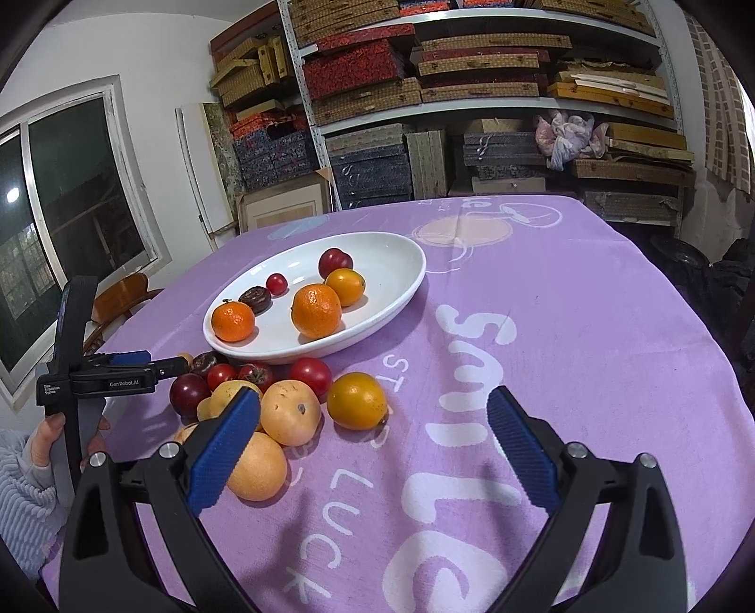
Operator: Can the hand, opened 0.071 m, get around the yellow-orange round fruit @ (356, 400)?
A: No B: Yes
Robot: B: Yes
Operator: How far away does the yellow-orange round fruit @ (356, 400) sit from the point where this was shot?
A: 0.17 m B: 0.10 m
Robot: A: 0.17 m
